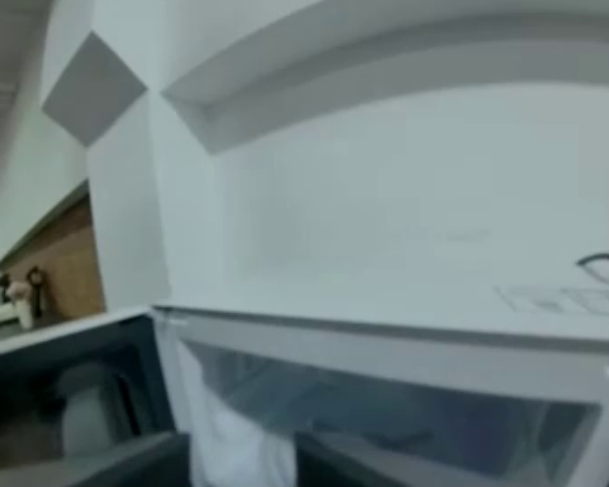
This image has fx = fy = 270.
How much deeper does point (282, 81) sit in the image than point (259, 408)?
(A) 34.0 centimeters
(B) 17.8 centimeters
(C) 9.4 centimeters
A
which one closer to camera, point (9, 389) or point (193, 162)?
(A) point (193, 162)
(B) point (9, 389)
B
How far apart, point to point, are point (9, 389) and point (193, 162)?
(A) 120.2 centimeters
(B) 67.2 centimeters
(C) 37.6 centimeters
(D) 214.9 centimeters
B
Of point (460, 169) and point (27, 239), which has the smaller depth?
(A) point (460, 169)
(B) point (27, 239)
A
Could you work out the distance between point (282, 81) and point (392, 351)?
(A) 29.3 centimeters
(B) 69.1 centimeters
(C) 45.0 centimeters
B
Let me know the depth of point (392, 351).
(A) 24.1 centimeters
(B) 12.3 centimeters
B
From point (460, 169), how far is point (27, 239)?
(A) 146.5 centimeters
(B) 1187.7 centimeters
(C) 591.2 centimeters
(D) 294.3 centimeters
D
